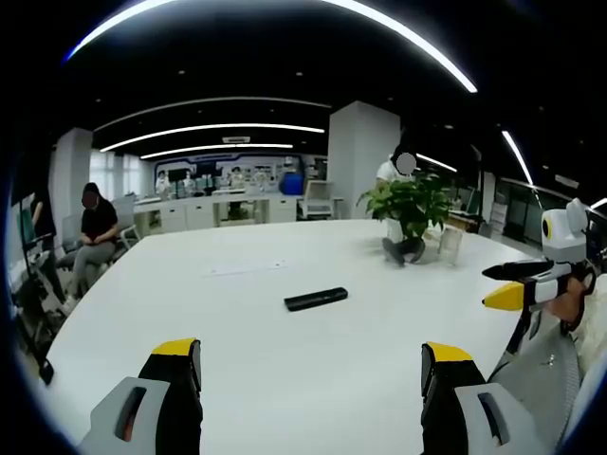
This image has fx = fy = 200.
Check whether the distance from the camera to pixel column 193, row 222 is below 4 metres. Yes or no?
Yes
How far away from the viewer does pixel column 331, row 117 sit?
3.16 metres.
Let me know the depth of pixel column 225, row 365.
The depth is 0.25 metres.
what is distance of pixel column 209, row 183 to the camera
Somewhere near 4.31 metres.
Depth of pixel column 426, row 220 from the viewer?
0.66 metres, roughly.
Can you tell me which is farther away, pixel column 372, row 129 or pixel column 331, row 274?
I'd go with pixel column 372, row 129.
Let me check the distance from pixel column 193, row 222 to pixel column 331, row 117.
They're about 2.92 metres apart.
